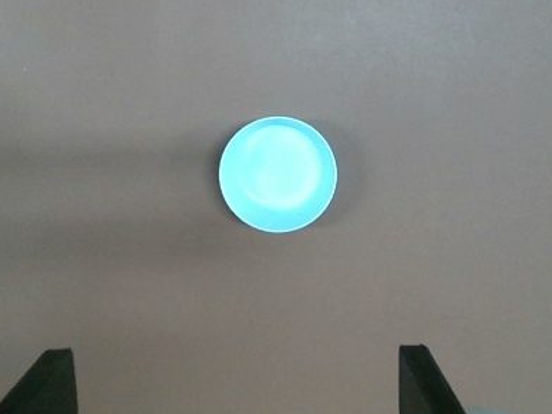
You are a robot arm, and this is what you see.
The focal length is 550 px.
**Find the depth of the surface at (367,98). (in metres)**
The surface at (367,98) lies at roughly 0.589m from the camera.

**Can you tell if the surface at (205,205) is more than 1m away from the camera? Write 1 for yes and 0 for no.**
0

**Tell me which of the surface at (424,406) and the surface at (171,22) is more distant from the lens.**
From the camera's viewpoint, the farther of the surface at (424,406) and the surface at (171,22) is the surface at (171,22).

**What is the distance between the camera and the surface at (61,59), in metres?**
The estimated depth of the surface at (61,59) from the camera is 0.583m.

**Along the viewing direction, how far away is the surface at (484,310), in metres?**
The range from the camera to the surface at (484,310) is 0.645m.

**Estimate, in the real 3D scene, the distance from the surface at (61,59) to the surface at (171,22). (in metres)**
Taking depth into account, the surface at (61,59) and the surface at (171,22) are 0.127m apart.

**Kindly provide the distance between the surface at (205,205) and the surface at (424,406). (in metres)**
A string stretched from the surface at (205,205) to the surface at (424,406) would measure 0.509m.

